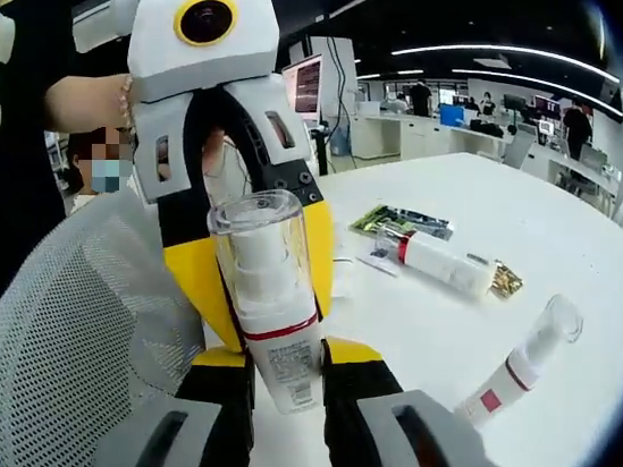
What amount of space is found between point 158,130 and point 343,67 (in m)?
5.017

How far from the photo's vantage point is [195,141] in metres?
0.102

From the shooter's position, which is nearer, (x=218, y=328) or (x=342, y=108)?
(x=218, y=328)

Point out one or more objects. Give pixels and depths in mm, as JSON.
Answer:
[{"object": "tube", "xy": [442, 261], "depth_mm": 254}]

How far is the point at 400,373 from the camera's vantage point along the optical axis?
0.171 metres

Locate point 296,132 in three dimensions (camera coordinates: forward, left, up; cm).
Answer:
(11.3, 0.7, 5.1)

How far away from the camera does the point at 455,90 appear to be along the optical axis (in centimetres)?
433.3

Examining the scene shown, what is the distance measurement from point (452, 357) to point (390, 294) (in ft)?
0.346

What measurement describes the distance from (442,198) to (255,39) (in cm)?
50.7

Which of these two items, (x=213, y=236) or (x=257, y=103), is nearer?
(x=213, y=236)

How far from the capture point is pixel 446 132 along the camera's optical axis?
2.148 m

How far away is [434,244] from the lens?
269mm

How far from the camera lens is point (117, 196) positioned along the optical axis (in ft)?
0.792

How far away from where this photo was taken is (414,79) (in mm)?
4682

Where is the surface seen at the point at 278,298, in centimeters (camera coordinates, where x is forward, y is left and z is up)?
(7.2, 1.0, -2.0)

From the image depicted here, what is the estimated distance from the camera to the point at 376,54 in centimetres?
449.3

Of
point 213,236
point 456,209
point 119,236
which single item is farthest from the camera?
point 456,209

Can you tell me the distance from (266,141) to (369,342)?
0.635ft
